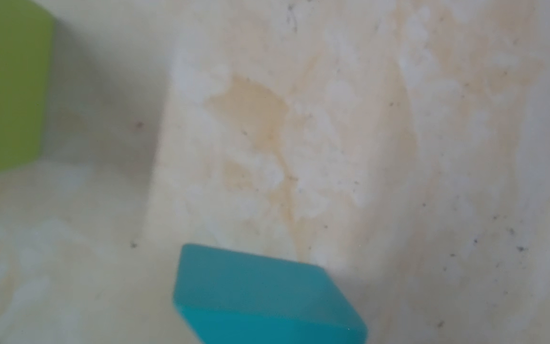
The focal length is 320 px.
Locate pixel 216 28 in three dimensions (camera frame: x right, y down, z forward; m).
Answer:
(-0.014, -0.032, 0.078)

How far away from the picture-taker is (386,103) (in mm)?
90

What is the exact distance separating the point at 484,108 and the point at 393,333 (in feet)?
0.245

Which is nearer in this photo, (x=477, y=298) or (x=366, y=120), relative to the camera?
(x=366, y=120)

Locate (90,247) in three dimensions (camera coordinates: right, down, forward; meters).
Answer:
(-0.045, 0.017, 0.081)

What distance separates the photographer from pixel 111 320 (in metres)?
0.086

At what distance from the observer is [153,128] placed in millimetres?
79

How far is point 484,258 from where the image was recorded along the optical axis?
10.8 centimetres

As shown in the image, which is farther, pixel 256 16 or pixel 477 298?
pixel 477 298

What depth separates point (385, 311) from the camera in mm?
102

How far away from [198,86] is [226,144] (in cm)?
1.5

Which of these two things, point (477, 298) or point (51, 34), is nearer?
point (51, 34)

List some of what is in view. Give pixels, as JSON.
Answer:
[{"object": "teal triangle", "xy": [270, 317]}]

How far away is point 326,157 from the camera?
89 millimetres

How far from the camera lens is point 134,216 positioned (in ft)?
0.269

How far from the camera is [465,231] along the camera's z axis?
104 millimetres

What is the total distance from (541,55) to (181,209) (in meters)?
0.119
